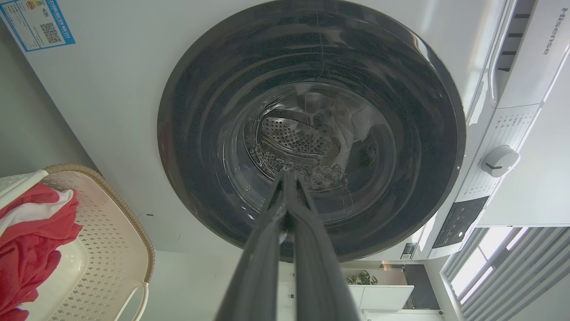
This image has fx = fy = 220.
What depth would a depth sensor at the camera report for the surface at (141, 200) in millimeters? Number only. 485
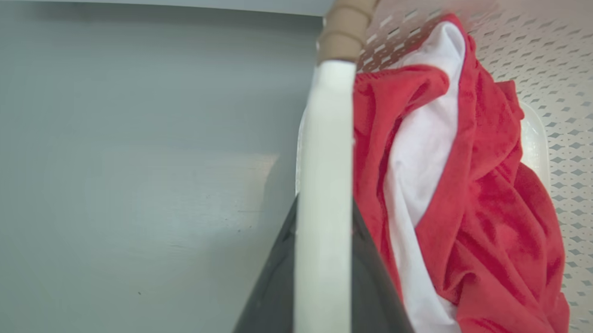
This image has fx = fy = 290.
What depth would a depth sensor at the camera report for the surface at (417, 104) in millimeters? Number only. 135
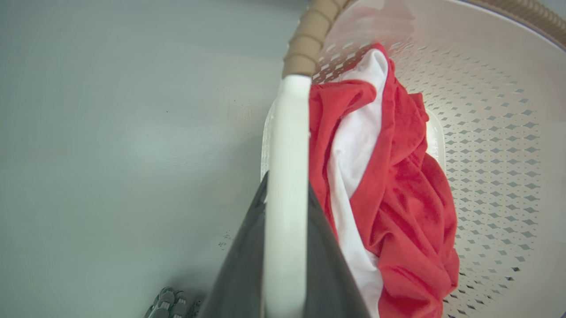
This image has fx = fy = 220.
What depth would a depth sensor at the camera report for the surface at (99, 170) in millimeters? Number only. 293
